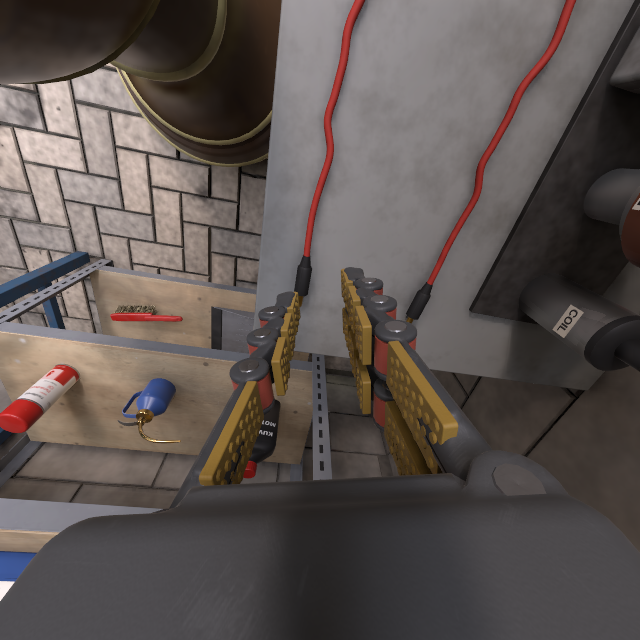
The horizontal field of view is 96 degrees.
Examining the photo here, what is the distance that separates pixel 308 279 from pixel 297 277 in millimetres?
13

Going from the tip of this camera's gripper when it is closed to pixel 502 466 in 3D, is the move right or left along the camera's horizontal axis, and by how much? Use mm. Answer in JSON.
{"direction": "right", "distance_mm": 32}

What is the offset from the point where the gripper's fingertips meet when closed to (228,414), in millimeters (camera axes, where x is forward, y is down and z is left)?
(-80, 31, 29)

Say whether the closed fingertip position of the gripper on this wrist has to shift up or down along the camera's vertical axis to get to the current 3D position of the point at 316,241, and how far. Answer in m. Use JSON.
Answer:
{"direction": "up", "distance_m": 0.085}

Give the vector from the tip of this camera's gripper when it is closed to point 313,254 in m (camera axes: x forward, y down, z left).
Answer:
(0.157, -0.072, 0.008)

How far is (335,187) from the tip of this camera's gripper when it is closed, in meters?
0.180

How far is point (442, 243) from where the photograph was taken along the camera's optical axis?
0.324 m

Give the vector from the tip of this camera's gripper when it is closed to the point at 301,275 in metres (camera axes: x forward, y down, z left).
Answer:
(0.152, -0.047, 0.021)

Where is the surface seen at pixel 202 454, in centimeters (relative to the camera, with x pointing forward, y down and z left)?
(7.6, 3.6, 3.1)

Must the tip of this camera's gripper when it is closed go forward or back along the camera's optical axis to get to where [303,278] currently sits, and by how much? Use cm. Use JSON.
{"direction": "forward", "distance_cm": 15.4}

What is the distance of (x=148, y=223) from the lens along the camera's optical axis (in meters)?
1.108

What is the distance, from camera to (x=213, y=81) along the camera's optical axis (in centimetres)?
57.5

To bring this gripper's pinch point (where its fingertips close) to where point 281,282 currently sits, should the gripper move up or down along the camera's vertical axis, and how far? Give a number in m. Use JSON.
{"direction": "up", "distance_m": 0.042}

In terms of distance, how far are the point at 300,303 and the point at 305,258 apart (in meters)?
0.056

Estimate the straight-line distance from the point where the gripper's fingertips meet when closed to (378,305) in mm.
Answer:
53

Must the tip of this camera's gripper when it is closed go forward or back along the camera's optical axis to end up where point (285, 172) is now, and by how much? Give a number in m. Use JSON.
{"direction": "forward", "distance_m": 0.114}

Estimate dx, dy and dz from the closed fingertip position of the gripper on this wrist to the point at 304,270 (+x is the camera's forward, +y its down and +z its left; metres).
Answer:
(0.149, -0.052, 0.018)

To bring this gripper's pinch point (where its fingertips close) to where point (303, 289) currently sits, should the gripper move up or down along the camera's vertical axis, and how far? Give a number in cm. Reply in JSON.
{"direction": "up", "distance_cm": 3.3}

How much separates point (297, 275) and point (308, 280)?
14mm

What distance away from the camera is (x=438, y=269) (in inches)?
12.95
